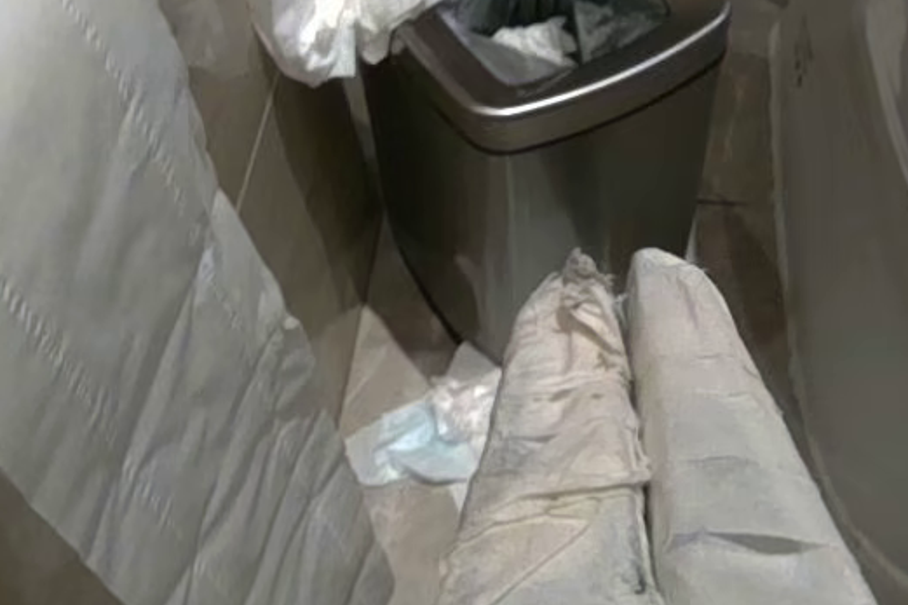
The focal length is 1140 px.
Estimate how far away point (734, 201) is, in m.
0.979
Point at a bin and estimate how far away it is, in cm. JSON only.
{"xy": [535, 154], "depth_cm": 64.3}
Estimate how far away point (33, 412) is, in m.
0.212
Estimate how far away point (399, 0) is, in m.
0.637
